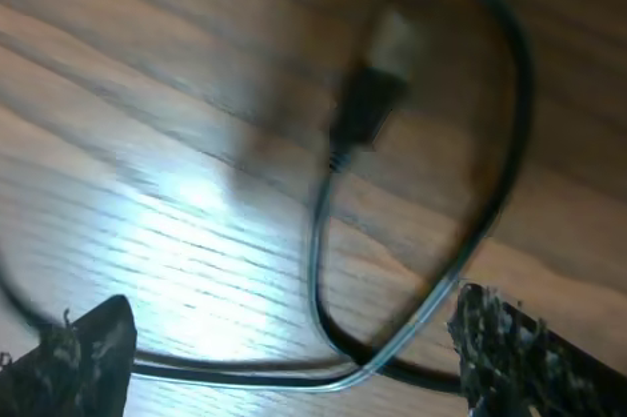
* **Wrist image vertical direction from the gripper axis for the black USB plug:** up
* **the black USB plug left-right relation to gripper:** right
